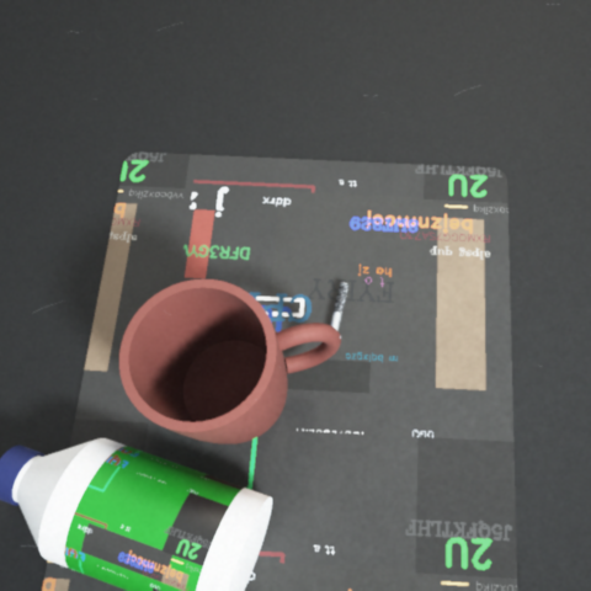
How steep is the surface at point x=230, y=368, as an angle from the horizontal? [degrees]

around 0 deg

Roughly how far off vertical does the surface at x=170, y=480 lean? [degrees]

around 41 deg

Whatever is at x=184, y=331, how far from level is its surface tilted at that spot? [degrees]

around 87 deg

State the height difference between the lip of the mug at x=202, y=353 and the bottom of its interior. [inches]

around 3.5 inches

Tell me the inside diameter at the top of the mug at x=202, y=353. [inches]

around 2.7 inches

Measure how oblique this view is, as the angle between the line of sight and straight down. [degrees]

around 20 deg

